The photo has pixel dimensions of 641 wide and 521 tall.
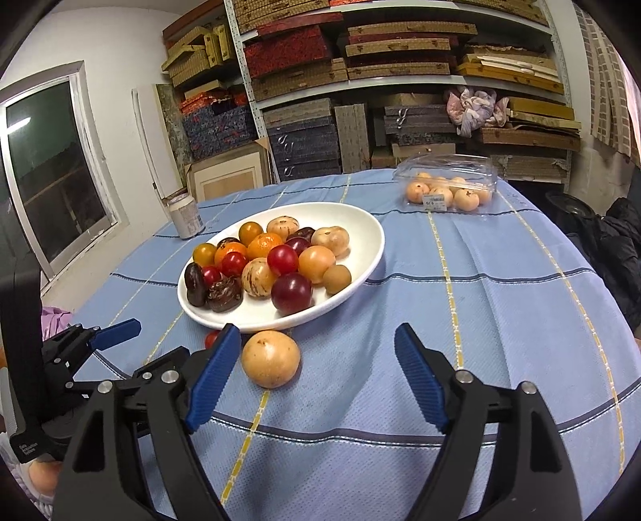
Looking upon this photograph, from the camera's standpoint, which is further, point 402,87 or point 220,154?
point 220,154

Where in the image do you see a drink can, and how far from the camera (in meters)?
[185,217], 0.462 meters

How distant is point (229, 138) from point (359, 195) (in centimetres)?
129.8

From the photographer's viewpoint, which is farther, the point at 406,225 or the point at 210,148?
the point at 210,148

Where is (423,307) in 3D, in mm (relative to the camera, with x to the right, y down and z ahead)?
(100, 41, 212)

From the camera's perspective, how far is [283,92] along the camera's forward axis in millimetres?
1083

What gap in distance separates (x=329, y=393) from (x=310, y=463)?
0.188 feet

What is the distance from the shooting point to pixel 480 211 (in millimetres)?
327

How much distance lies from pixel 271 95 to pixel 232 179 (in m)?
0.552

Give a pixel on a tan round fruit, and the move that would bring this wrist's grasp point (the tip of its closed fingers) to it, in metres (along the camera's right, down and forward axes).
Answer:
[271, 359], offset (-0.034, 0.032, 0.036)

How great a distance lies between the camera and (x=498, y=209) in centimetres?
32.1

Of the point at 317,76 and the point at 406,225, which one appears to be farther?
the point at 317,76

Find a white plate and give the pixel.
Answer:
[361, 277]

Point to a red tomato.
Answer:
(211, 339)

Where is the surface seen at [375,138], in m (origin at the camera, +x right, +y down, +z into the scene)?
(0.345, -0.737, 1.288)

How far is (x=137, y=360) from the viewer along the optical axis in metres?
0.220

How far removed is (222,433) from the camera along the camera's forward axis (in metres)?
0.147

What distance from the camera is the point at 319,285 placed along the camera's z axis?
0.256 meters

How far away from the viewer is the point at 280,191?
0.585 m

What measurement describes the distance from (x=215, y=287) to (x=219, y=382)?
7.33 inches

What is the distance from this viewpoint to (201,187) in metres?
1.434
